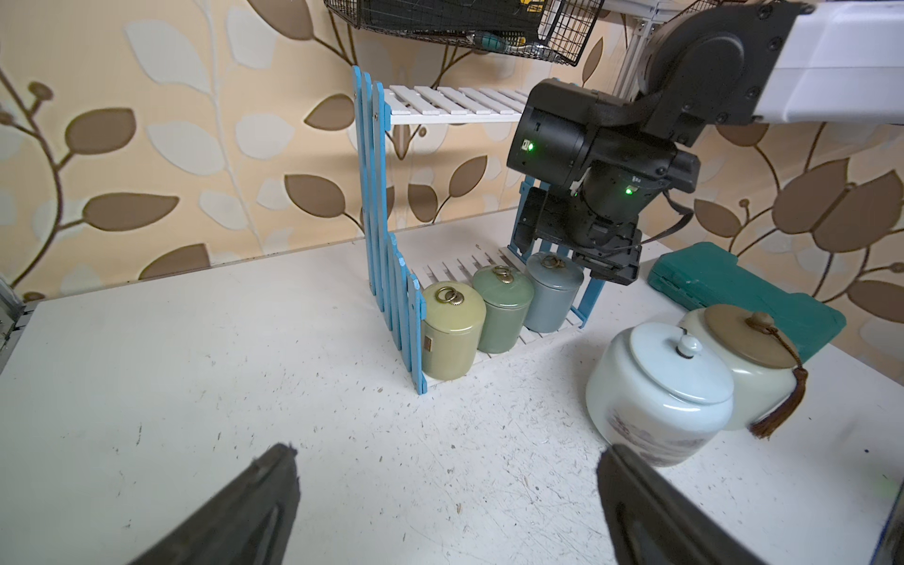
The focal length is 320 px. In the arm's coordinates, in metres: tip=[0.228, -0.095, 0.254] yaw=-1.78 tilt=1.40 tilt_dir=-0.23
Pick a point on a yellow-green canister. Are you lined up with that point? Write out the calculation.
Yellow-green canister: pixel (456, 309)
Going straight down, the gripper lands: below the image
Gap right in the image ≈ 0.021 m
Gap up in the image ≈ 0.214 m
Image right, in the arm's axes = (cos(yaw), sin(yaw)) = (cos(-1.78), sin(-1.78)) = (-0.208, -0.978)
Image up, in the arm's axes = (-sin(yaw), cos(yaw)) = (0.978, -0.208)
Move = gap right × image right + gap up × image up = 0.021 × (-0.208, -0.978) + 0.214 × (0.978, -0.208) = (0.205, -0.065) m
Target = tip + move = (0.228, -0.095) + (0.205, -0.065) = (0.433, -0.160) m
Distance to move = √(0.205² + (-0.065)²) = 0.215 m
Lined up (within 0.02 m)? 0.215 ≥ 0.02, so no
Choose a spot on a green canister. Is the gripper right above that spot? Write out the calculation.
Green canister: pixel (504, 287)
Going straight down, the gripper lands: below the image
Gap right in the image ≈ 0.080 m
Gap up in the image ≈ 0.259 m
Image right, in the arm's axes = (cos(yaw), sin(yaw)) = (cos(-1.78), sin(-1.78)) = (-0.208, -0.978)
Image up, in the arm's axes = (-sin(yaw), cos(yaw)) = (0.978, -0.208)
Move = gap right × image right + gap up × image up = 0.080 × (-0.208, -0.978) + 0.259 × (0.978, -0.208) = (0.237, -0.132) m
Target = tip + move = (0.228, -0.095) + (0.237, -0.132) = (0.465, -0.227) m
Distance to move = √(0.237² + (-0.132)²) = 0.271 m
Lined up (within 0.02 m)? 0.271 ≥ 0.02, so no
